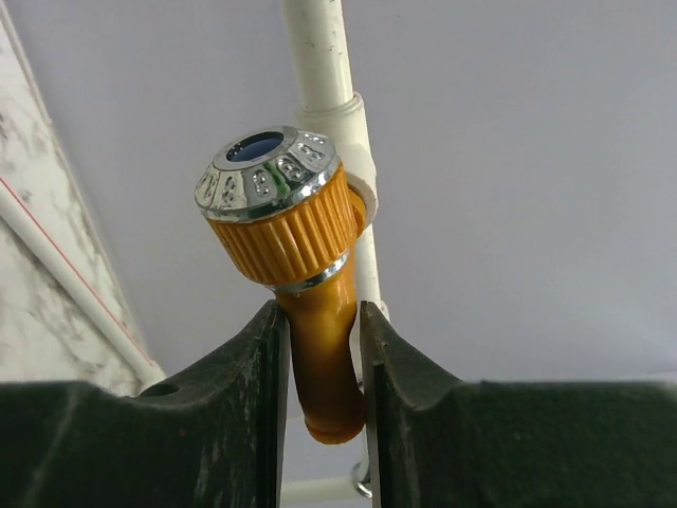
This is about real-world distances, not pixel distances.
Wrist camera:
From the point at x=648, y=228 to the point at x=512, y=210 it is 0.20 m.
The direct distance between the point at x=659, y=180 and the point at x=518, y=312 works out to 0.27 m.
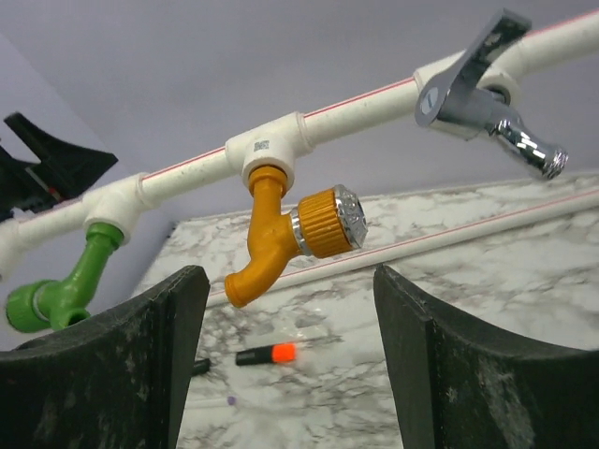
From the point at x=246, y=133 to the point at x=162, y=352 it is 0.21 m.
The direct distance between the point at x=210, y=304 and the point at x=463, y=114 works out to 0.65 m.
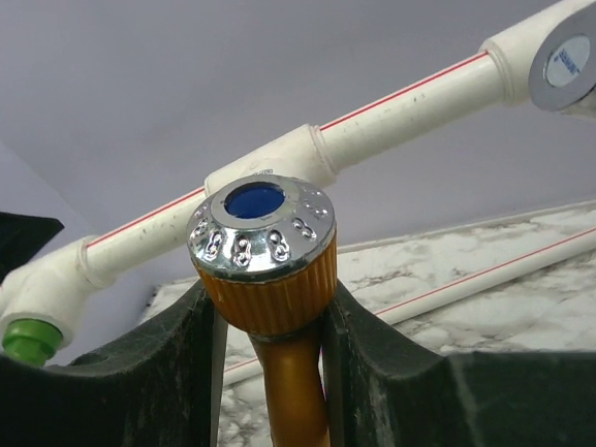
From the point at x=239, y=383 to the point at x=569, y=37 it is 0.60 m.
The direct distance between the point at x=110, y=254 and the point at x=489, y=195 works out to 0.56 m.
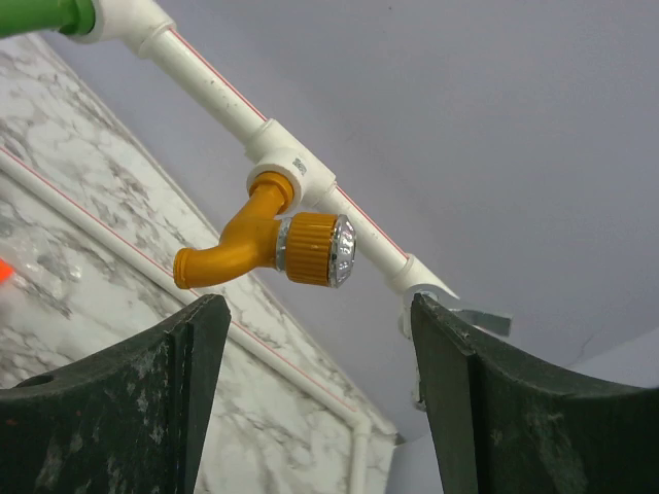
From the point at x=558, y=196 to the point at x=127, y=381 it is 0.64 m.
The direct distance between the point at x=167, y=144 and the point at x=463, y=32 works out to 0.55 m.
